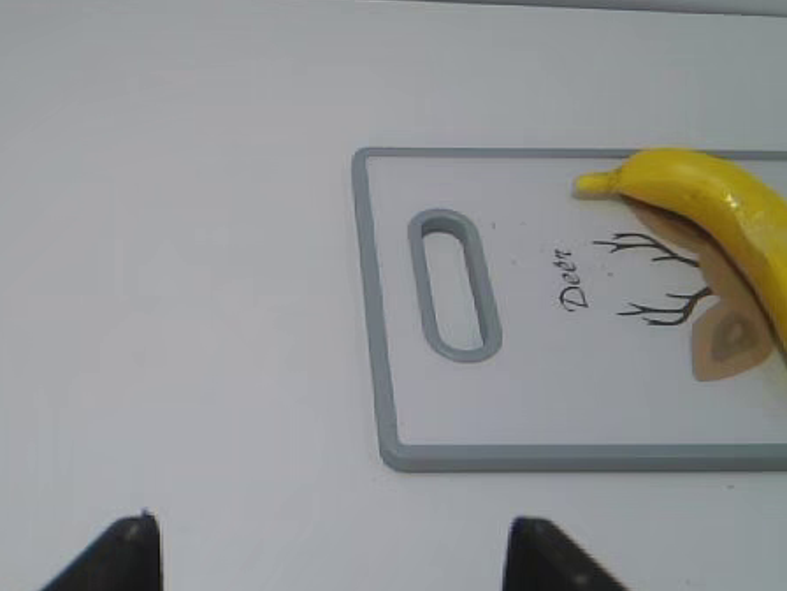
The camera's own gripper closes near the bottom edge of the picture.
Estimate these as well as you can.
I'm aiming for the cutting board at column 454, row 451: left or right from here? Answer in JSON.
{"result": "right"}
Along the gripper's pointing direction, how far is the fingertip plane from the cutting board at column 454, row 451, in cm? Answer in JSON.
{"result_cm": 25.2}
